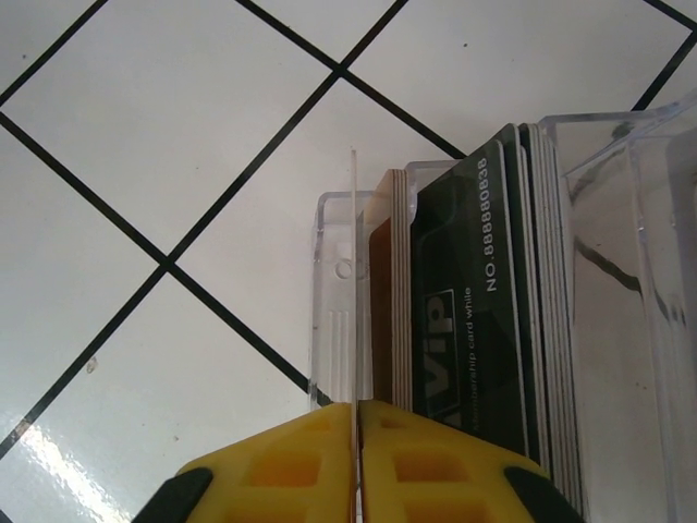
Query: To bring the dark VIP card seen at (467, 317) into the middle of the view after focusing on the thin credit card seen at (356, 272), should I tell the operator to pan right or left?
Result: Right
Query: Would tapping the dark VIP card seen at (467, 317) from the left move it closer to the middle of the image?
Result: No
